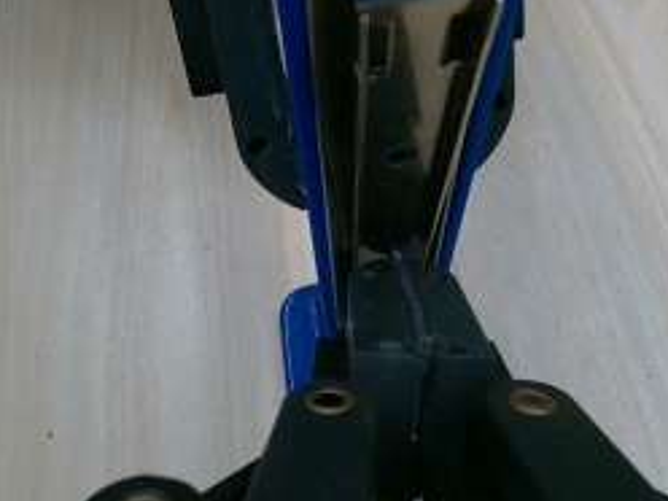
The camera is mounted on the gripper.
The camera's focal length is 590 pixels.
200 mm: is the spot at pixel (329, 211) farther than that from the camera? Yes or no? No
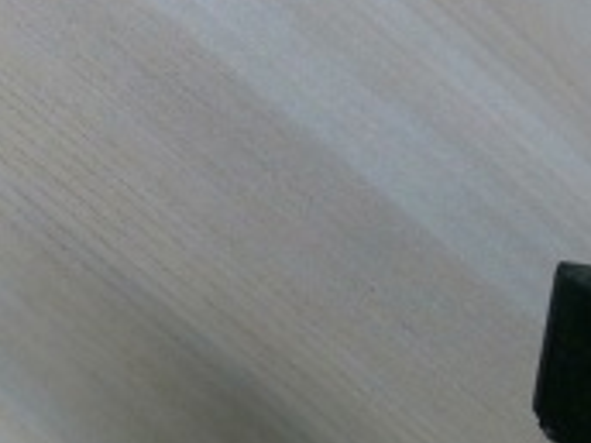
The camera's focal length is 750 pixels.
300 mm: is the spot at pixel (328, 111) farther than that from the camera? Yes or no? No
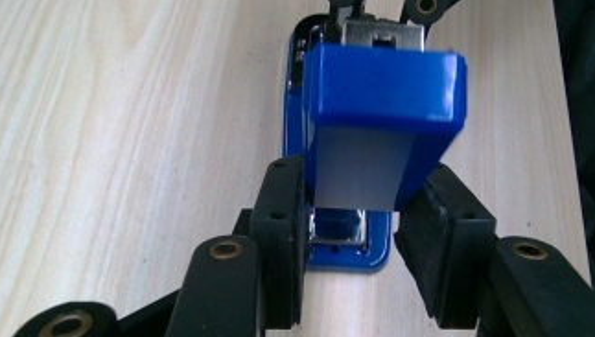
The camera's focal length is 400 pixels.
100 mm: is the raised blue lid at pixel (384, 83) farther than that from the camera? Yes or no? No
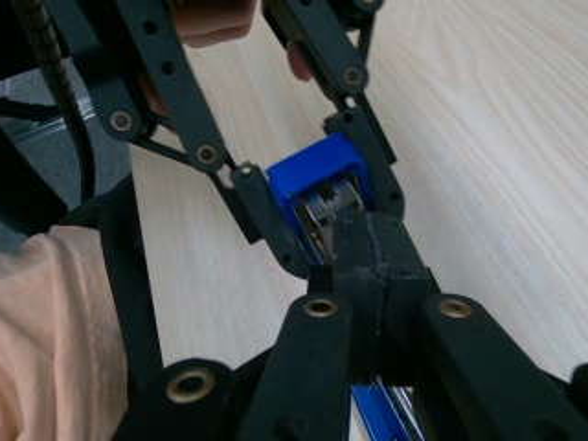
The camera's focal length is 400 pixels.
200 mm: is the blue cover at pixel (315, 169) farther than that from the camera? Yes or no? No
